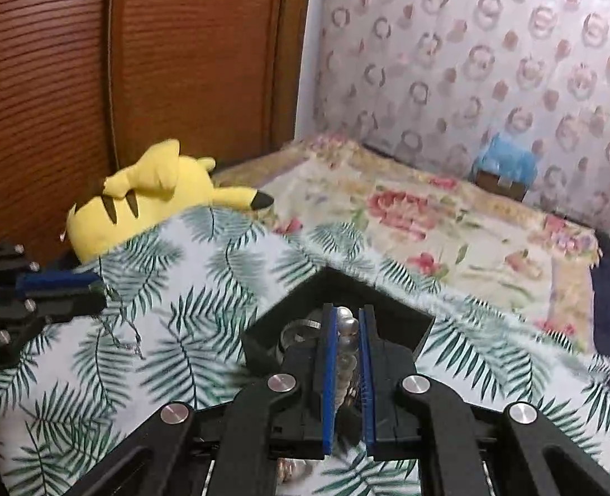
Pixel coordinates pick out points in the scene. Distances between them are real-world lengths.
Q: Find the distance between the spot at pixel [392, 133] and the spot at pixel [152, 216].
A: 1.777 meters
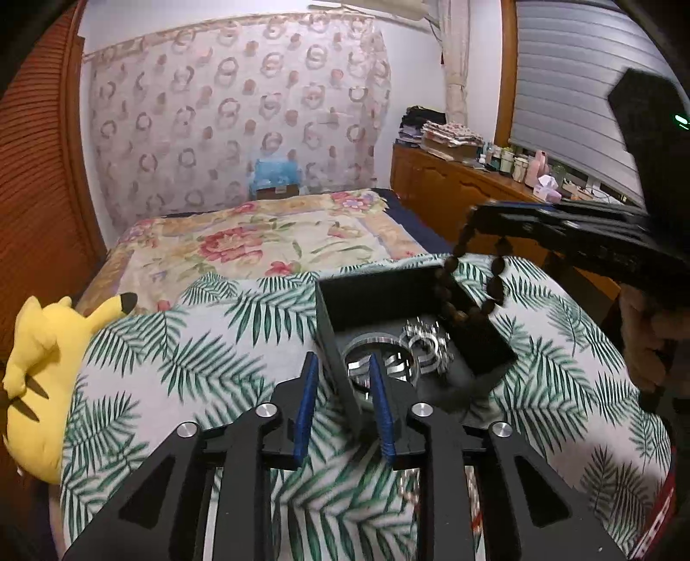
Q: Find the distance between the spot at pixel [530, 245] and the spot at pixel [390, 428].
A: 1.366 meters
